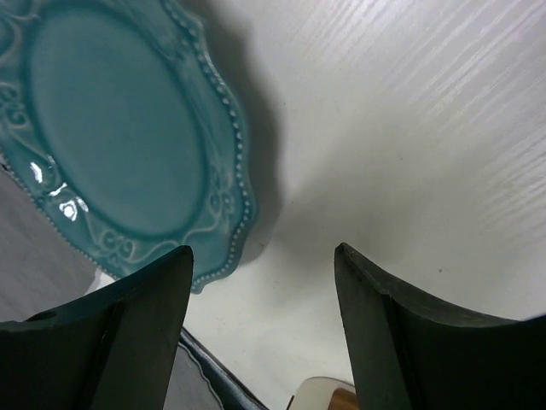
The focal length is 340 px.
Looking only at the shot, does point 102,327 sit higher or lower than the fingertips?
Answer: lower
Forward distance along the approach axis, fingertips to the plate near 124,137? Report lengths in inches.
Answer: 2.9 in
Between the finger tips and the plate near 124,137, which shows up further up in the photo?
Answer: the plate near 124,137
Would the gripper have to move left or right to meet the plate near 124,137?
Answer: left
